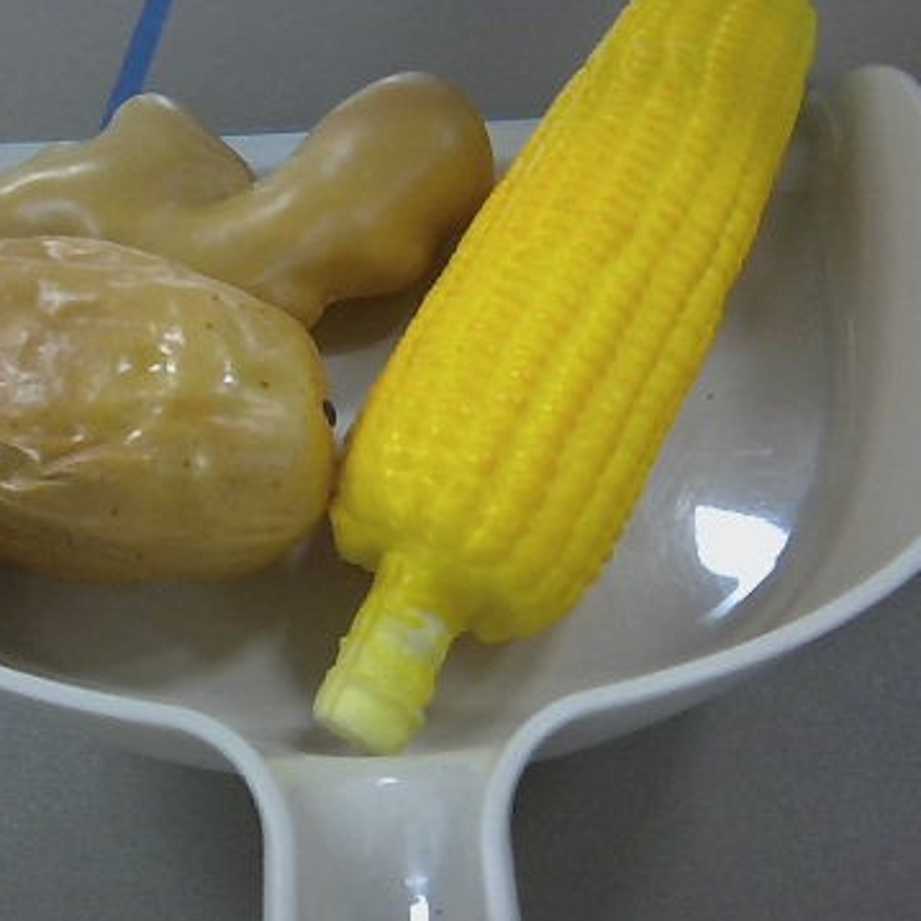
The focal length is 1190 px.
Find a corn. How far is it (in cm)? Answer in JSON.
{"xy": [519, 414], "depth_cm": 19.9}
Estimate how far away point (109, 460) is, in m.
0.191
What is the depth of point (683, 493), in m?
0.228
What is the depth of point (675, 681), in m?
0.157
